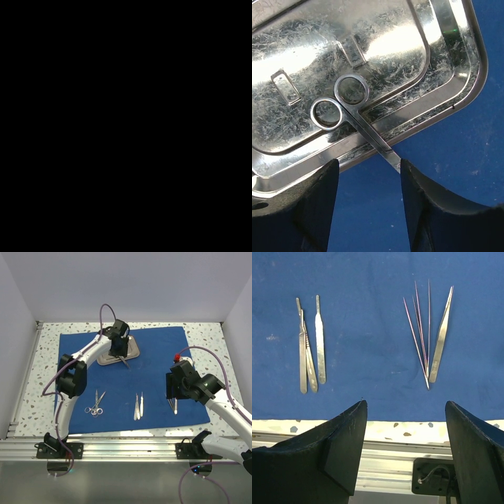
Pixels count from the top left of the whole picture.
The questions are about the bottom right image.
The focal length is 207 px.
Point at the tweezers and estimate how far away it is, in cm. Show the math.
Pixel: (441, 336)
Endpoints: (432, 382), (452, 286)
Apparent size = sqrt((452 - 432)^2 + (382 - 286)^2) = 98 px
True size: about 13.2 cm
Depth = focal length * true size / apparent size = 207 * 13.2 / 98 = 27.9 cm
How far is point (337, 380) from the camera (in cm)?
31.1
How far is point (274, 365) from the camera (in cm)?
30.7
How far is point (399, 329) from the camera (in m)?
0.284
